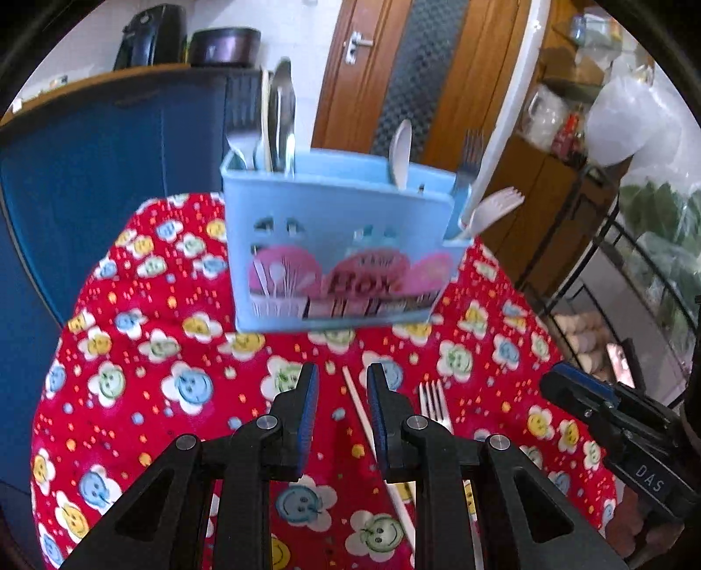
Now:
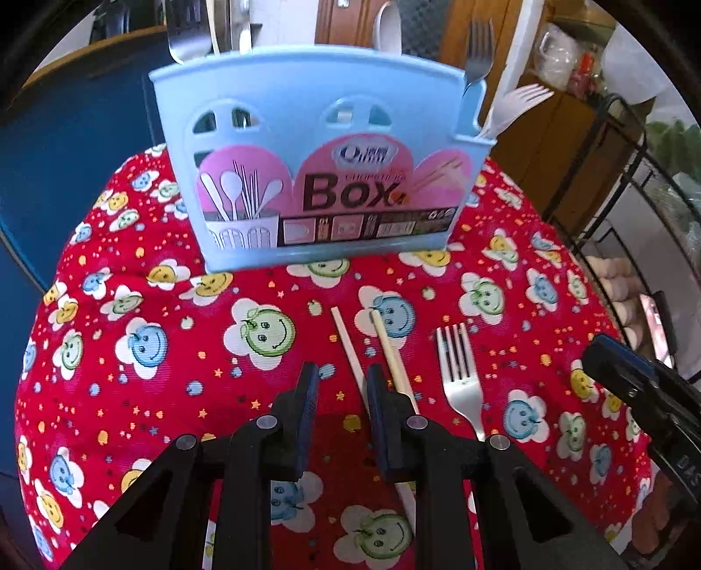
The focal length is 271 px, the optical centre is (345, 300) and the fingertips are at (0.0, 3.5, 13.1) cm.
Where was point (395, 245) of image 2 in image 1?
[390, 319]
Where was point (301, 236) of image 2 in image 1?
[321, 312]
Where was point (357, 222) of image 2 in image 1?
[364, 304]
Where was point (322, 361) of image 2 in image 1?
[336, 406]
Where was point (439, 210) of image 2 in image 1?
[425, 294]
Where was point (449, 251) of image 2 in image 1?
[431, 323]
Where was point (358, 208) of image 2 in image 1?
[366, 295]
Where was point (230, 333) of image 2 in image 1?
[266, 383]
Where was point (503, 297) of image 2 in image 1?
[472, 360]
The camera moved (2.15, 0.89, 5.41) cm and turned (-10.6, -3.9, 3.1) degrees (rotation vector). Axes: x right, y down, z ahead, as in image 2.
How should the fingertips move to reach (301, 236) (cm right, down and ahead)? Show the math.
Same point in image 1: (321, 312)
Lens distortion: small
Without the rotation = (321, 312) rotated by (10.6, 3.9, -3.1) degrees = (339, 262)
Disparity in x = 339 - 301 = 38 px
Pixels from centre = 339 - 345 = -6 px
Depth = (focal length * move right - pixels from centre * move ahead) / disparity = (271 * 2.15 - (-6) * 5.41) / 38 = (582.65 - (-32.46)) / 38 = 615.11 / 38 = 16.2 cm
Right of the camera = (x - centre x) * depth / focal length = (301 - 345) * 16.2 / 271 = -2.6 cm
Down from the camera = (y - centre y) * depth / focal length = (236 - 300) * 16.2 / 271 = -3.8 cm
Offset = (right, down, depth) - fingertips = (-2.6, -3.8, 16.2) - (0.0, 3.5, 13.1) = (-2.6, -7.3, 3.1) cm
Between the fingers? no
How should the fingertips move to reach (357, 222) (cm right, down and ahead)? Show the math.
Same point in image 1: (364, 304)
Lens distortion: small
Without the rotation = (364, 304) rotated by (10.6, 3.9, -3.1) degrees = (382, 252)
Disparity in y = 252 - 222 = 30 px
Pixels from centre = 252 - 300 = -48 px
Depth = (focal length * move down - pixels from centre * move ahead) / disparity = (271 * 0.89 - (-48) * 5.41) / 30 = (241.19 - (-259.68)) / 30 = 500.87 / 30 = 16.7 cm
Right of the camera = (x - centre x) * depth / focal length = (357 - 345) * 16.7 / 271 = 0.7 cm
Down from the camera = (y - centre y) * depth / focal length = (222 - 300) * 16.7 / 271 = -4.8 cm
Offset = (right, down, depth) - fingertips = (0.7, -4.8, 16.7) - (0.0, 3.5, 13.1) = (0.7, -8.3, 3.6) cm
Between the fingers? no
